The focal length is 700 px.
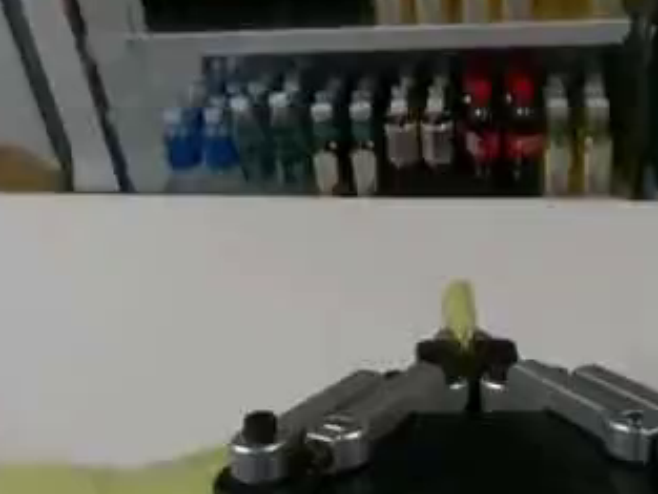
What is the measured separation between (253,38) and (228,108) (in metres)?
0.20

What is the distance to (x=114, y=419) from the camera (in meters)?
0.38

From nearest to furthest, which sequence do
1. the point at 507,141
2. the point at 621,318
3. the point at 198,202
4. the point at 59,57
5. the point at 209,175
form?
the point at 621,318 < the point at 198,202 < the point at 507,141 < the point at 209,175 < the point at 59,57

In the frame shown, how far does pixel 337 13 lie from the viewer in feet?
3.93

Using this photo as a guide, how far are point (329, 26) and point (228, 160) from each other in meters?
0.34

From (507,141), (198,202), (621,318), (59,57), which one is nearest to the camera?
(621,318)

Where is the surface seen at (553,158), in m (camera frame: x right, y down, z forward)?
(0.403, -0.158, 1.199)

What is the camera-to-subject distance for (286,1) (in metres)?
1.22

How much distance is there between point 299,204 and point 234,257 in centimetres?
7.4

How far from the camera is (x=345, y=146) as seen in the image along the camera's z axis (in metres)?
1.33

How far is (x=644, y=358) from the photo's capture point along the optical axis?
346 millimetres

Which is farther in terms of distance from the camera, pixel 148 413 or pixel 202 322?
pixel 202 322

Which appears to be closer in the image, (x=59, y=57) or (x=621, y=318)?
(x=621, y=318)

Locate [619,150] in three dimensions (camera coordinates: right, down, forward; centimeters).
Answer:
(52.3, -17.4, 118.7)

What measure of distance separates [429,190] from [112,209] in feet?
2.66

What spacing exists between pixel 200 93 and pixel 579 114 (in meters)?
0.75

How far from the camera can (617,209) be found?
1.541 ft

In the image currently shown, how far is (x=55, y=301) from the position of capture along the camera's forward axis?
0.48 metres

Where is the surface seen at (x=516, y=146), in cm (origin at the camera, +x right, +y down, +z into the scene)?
(33.3, -17.9, 119.9)

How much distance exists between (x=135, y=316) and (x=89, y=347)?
0.03 m

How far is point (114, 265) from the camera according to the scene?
1.653 feet

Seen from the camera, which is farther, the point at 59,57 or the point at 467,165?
the point at 59,57

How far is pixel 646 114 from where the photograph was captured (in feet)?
3.39
